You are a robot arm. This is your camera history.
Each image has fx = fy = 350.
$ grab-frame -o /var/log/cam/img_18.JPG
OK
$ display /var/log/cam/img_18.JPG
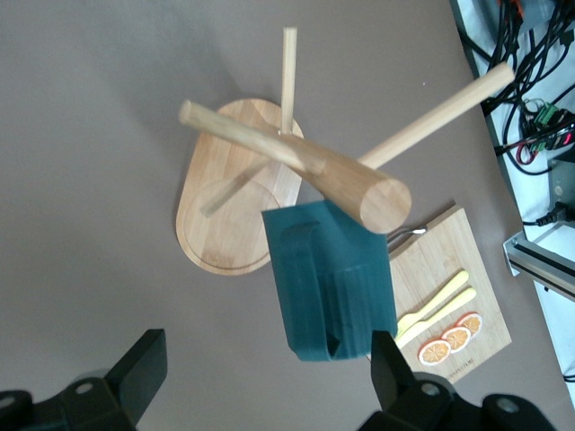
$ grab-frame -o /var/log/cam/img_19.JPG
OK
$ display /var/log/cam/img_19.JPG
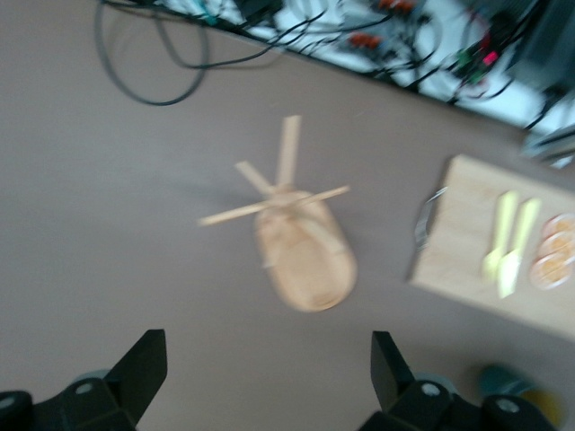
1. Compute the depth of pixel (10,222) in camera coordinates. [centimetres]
63.1
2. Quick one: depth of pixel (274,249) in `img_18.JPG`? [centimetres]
19.6
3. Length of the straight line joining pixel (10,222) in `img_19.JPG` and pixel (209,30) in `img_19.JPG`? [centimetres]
51.0
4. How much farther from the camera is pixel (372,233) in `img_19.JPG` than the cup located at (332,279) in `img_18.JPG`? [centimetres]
43.8
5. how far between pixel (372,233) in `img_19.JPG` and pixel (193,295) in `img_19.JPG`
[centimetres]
34.0
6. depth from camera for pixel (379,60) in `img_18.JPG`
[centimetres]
41.8
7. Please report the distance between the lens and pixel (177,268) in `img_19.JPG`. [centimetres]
62.7
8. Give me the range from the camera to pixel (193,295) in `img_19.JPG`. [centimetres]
62.4
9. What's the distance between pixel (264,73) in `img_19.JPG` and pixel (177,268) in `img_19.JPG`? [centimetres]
39.3
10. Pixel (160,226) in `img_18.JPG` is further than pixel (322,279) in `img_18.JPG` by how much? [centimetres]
22.3
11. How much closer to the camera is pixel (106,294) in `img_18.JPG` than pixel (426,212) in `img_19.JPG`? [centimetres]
20.3
